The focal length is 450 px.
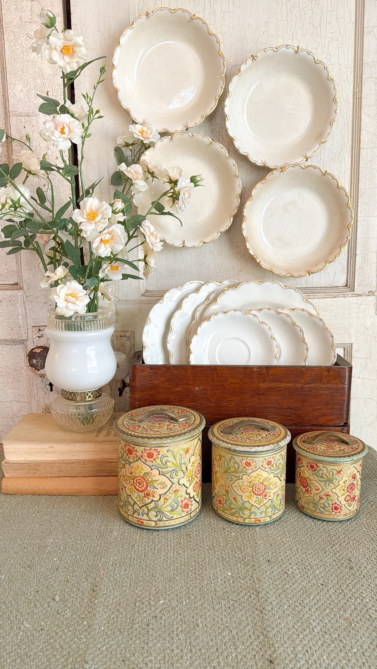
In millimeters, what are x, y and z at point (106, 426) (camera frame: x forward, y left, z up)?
(1078, 193, -219)

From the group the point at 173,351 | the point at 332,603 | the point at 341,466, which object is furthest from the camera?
the point at 173,351

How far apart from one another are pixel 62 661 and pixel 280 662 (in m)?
0.28

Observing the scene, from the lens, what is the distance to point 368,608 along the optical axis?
66 cm

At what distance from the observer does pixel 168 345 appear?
1.06m

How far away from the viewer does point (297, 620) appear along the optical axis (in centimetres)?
64

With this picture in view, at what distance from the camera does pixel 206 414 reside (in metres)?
0.99

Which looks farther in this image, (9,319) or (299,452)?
(9,319)

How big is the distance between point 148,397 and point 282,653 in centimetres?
53

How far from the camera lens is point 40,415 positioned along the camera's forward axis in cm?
116

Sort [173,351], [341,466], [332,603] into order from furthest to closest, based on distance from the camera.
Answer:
1. [173,351]
2. [341,466]
3. [332,603]

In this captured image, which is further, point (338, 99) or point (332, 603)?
point (338, 99)

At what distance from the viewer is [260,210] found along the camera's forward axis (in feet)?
3.81

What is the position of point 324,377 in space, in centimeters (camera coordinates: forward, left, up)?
(96, -29, -9)

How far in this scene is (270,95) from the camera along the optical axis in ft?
3.68

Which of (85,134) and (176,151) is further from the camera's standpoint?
(176,151)

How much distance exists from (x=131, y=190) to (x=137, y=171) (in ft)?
0.61

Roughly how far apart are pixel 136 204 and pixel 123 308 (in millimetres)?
270

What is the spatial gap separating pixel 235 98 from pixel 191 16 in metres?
0.21

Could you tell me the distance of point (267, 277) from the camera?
1.21 metres

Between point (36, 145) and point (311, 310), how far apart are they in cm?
81

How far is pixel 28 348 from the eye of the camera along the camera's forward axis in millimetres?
1242

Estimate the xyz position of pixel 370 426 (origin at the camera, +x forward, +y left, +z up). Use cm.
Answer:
(125, -50, -25)
